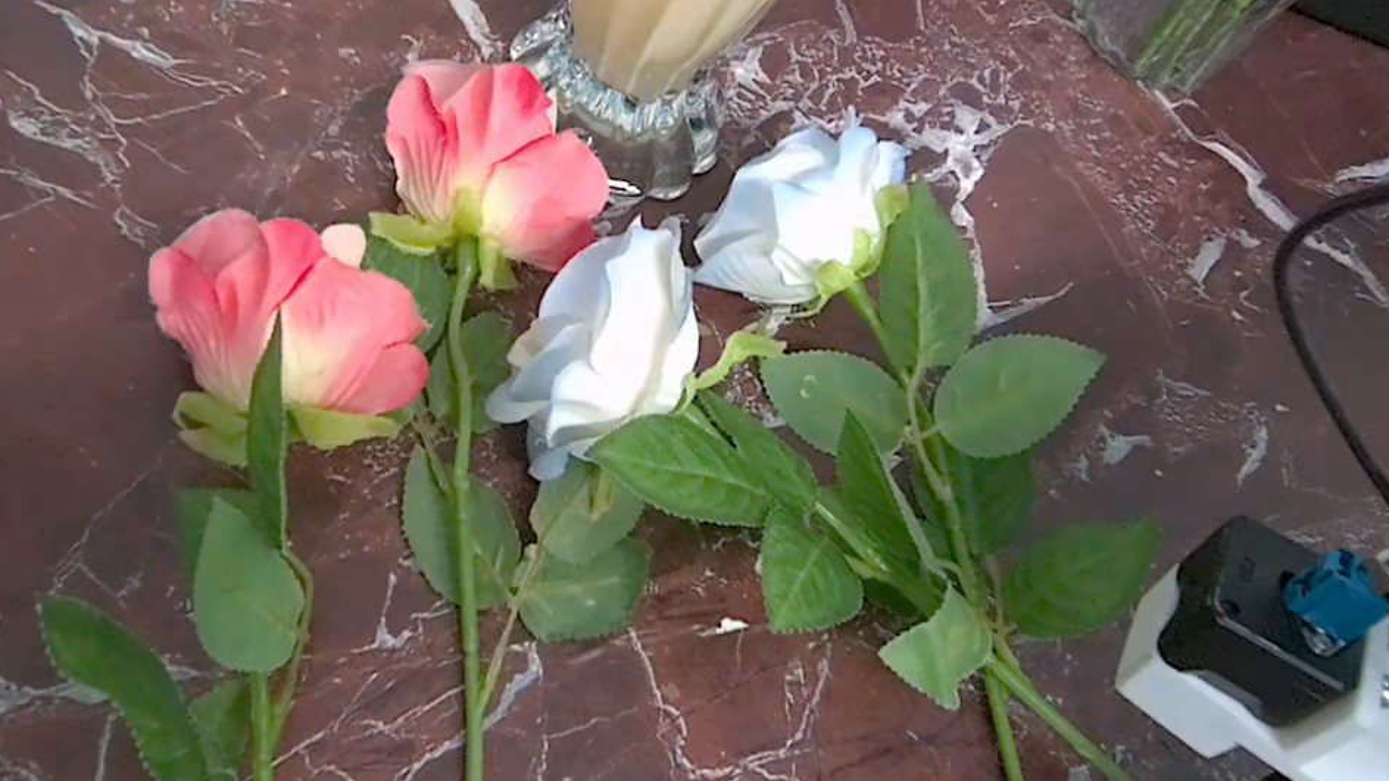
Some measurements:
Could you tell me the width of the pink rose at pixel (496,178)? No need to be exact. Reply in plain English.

I'd say 7 cm.

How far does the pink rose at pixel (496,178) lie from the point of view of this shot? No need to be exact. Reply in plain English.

I'd estimate 33 cm.

